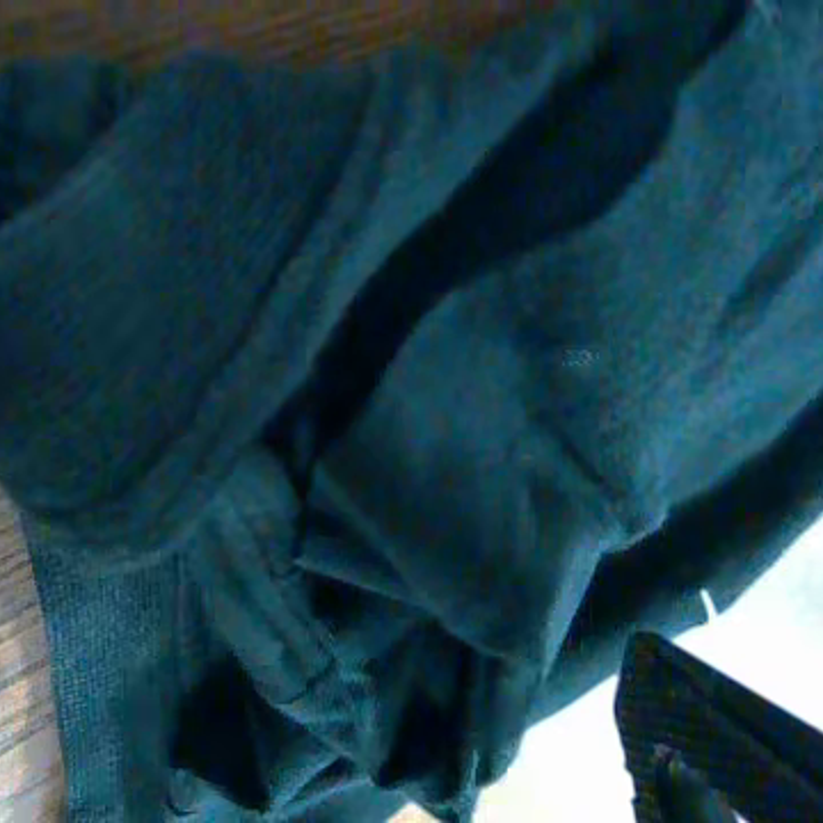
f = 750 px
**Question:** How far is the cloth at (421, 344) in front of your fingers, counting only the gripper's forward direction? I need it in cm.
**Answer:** 0.6 centimetres

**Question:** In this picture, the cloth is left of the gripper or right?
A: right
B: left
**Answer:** A

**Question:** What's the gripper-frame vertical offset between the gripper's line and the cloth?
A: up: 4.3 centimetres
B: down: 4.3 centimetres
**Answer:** A

